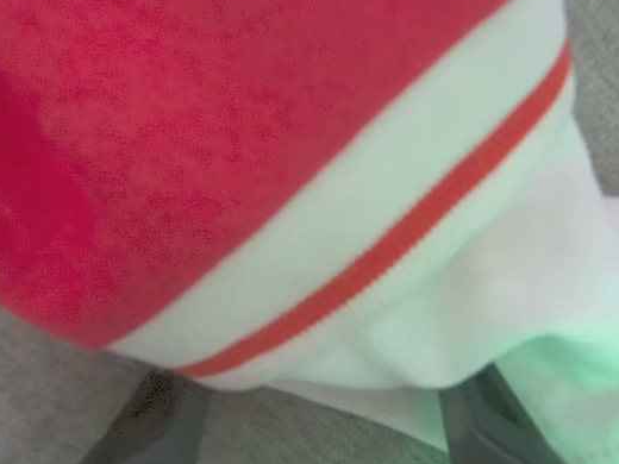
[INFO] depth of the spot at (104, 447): 0.076m
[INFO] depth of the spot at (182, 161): 0.050m
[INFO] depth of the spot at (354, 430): 0.098m
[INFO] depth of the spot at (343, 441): 0.098m
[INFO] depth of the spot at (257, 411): 0.096m
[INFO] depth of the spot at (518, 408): 0.082m
